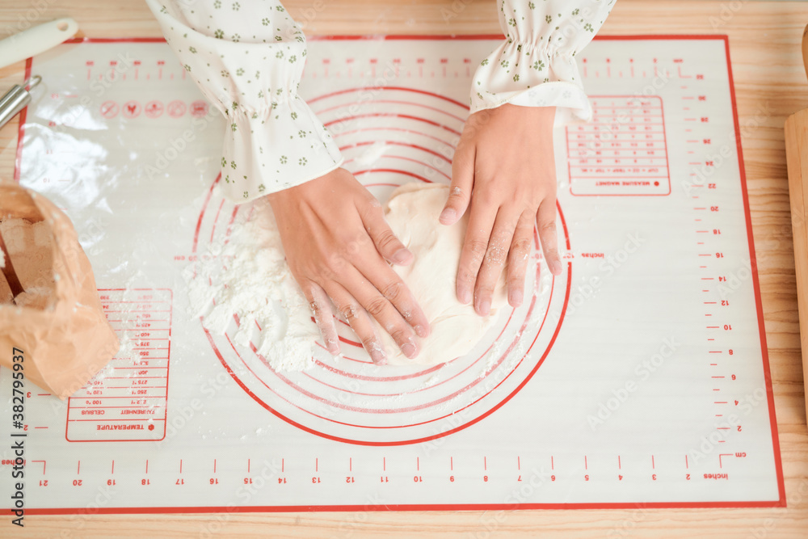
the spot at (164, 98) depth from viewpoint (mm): 553
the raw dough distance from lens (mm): 490
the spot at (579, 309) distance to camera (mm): 514
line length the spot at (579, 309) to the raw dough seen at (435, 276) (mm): 126
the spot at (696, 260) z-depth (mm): 522
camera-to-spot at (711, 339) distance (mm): 508
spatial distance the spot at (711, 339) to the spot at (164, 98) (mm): 512
